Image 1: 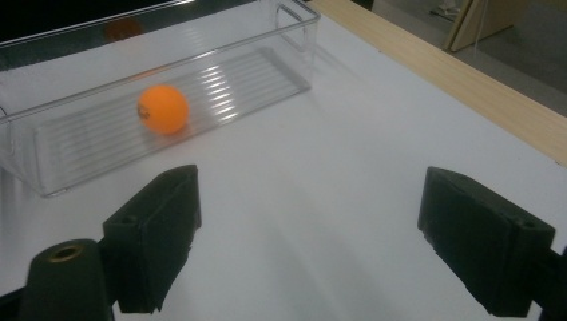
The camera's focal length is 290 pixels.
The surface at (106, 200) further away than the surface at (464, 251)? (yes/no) yes
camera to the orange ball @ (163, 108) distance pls 9.1 inches
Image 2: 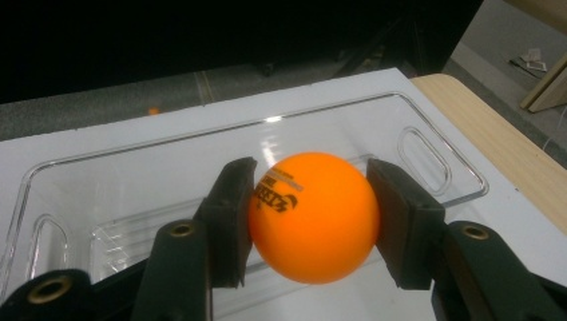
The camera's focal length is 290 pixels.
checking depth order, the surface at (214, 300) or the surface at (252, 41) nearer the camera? the surface at (214, 300)
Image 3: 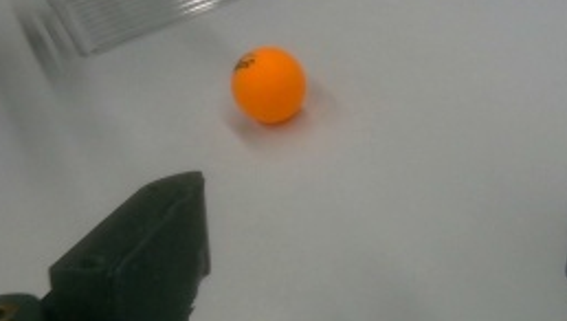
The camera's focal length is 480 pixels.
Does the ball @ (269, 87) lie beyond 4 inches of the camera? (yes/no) yes
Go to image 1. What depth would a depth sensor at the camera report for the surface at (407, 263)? 7.4 inches
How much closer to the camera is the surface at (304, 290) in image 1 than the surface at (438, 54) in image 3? 4.7 inches
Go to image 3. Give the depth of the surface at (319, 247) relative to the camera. 8.5 inches
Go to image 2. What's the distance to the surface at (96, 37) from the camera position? 38.0 inches
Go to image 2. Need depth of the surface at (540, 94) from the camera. 51.8 inches
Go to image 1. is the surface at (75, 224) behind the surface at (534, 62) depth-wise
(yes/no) no
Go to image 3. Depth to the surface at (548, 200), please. 8.3 inches
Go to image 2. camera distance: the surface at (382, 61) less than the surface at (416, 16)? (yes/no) no
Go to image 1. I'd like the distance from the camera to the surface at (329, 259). 7.5 inches
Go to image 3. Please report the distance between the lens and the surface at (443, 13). 12.8 inches
